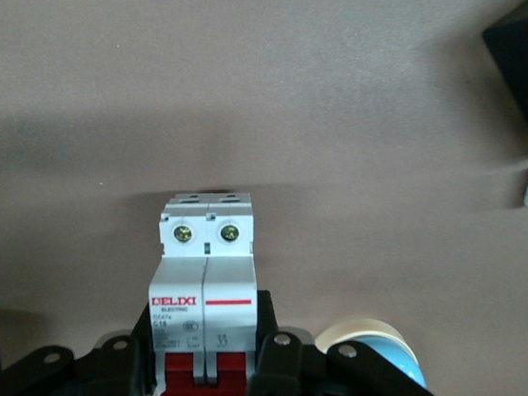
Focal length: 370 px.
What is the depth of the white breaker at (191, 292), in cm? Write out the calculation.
Physical span: about 3.8 cm
Opposite edges: (150, 295), (256, 289)
Apparent span = sqrt((256 - 150)^2 + (295 - 289)^2) = 106 px
Distance = focal length * physical span / apparent span = 370 * 3.8 / 106 = 13.3 cm
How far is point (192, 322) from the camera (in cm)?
13.0
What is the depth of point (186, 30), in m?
0.18
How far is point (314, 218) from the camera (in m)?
0.20
